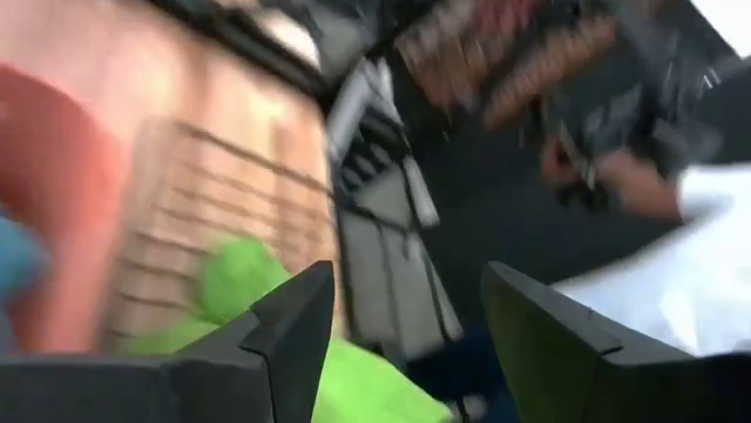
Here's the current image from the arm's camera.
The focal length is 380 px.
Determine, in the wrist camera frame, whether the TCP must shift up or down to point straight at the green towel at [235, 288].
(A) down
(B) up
(A)
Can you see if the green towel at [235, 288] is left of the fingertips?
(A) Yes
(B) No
(A)
